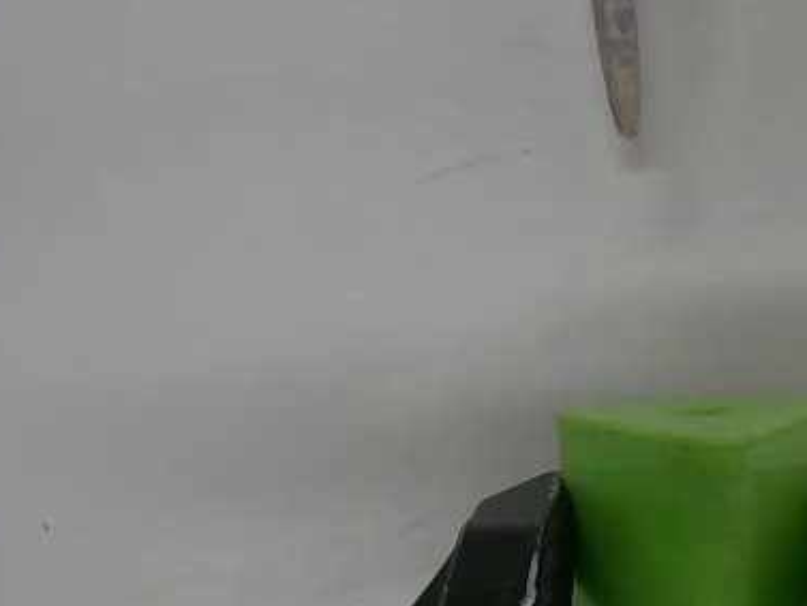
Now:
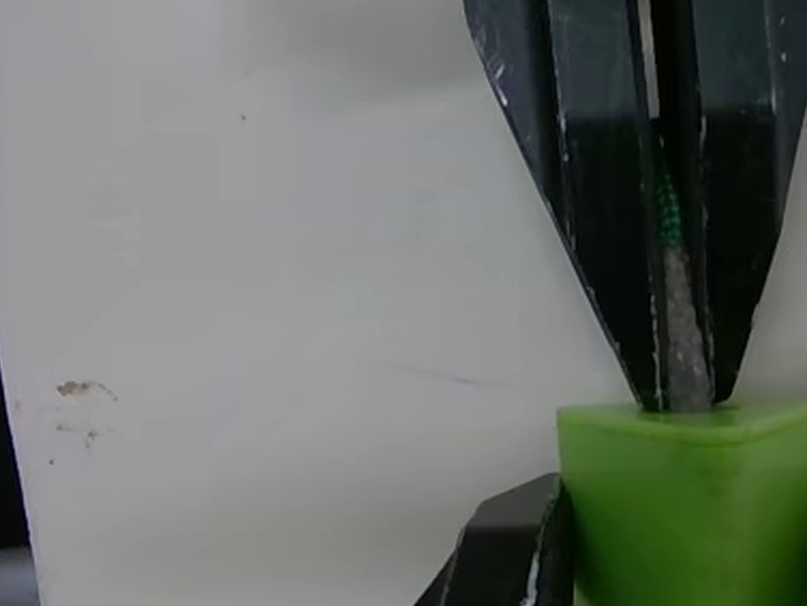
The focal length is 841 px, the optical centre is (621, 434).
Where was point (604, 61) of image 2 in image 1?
out of view
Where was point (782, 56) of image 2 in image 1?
moved
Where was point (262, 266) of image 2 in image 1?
out of view
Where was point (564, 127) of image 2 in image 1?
moved
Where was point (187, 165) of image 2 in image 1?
out of view
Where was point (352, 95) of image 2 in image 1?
out of view
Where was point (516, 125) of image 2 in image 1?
moved
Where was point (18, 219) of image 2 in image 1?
out of view
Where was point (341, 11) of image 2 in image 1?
out of view
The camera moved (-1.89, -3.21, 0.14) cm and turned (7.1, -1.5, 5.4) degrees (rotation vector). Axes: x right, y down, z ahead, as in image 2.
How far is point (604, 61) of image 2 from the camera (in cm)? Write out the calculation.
In image 1: out of view, so can't triangulate
Depth by eye: about 7.8 cm
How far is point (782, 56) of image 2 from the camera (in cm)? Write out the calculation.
In image 1: it moved, so can't triangulate
Depth by eye: about 8.0 cm
